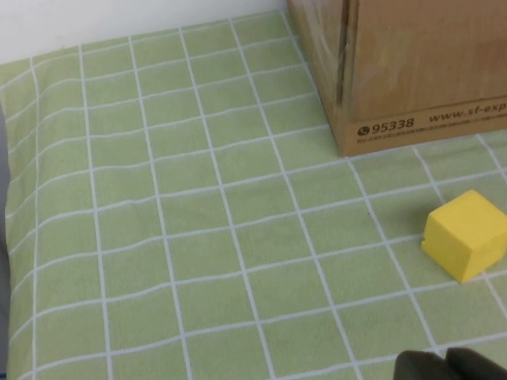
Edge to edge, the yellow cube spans 2 inches.
